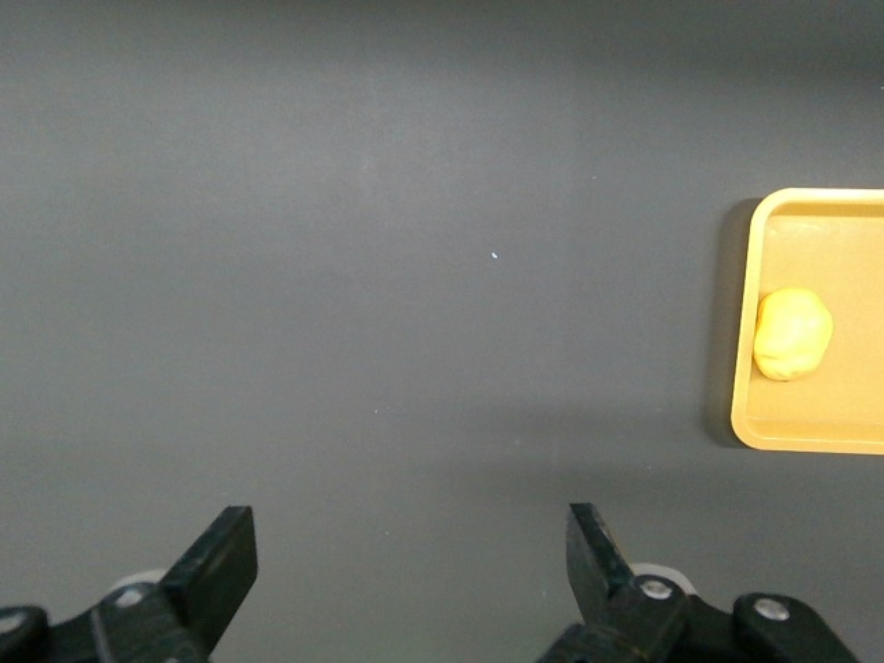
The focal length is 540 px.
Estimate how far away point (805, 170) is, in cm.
53.8
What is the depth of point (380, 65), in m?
0.549
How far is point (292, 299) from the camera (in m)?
0.589
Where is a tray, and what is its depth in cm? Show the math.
Pixel: (815, 238)
Edges: (807, 189), (807, 450)
Apparent span = 450 - 189 = 261 px
Actual span ≈ 26.5 cm
Depth = focal length * actual span / apparent span = 540 * 26.5 / 261 = 54.8 cm
